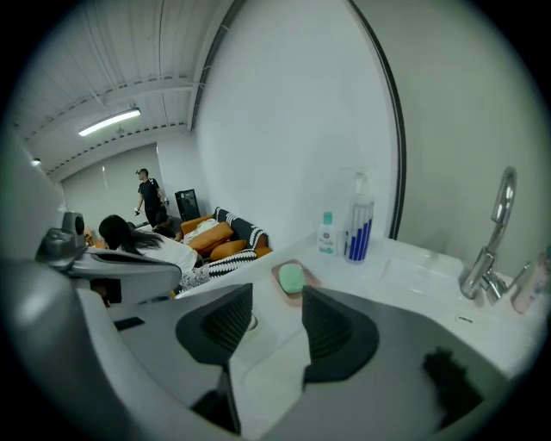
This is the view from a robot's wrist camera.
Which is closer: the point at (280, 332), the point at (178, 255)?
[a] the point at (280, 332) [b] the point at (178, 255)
[a]
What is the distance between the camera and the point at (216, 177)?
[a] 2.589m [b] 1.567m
[b]
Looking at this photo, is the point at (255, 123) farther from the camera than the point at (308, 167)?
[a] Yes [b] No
[a]
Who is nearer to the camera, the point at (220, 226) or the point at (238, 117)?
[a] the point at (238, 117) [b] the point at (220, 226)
[a]
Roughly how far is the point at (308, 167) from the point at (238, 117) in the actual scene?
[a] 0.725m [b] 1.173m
[a]
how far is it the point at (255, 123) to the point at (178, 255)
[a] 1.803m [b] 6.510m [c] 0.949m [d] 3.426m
[c]
